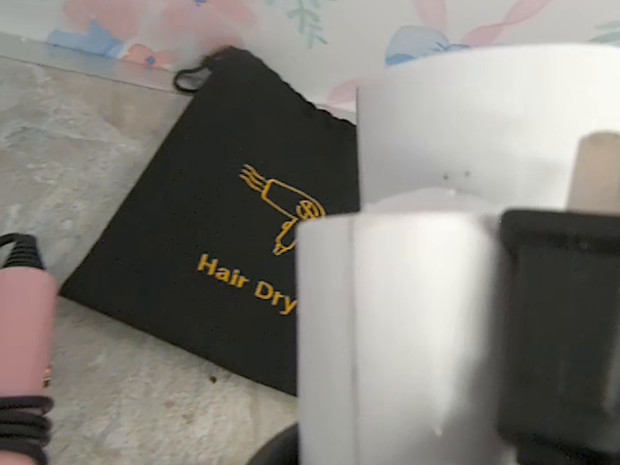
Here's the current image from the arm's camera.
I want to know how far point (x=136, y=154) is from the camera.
18 inches
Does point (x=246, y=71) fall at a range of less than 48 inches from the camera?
yes
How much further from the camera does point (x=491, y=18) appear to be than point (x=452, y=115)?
17 inches
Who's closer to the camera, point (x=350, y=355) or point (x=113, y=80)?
point (x=350, y=355)
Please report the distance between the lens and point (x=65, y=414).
14 inches
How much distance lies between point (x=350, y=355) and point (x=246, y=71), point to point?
18 inches
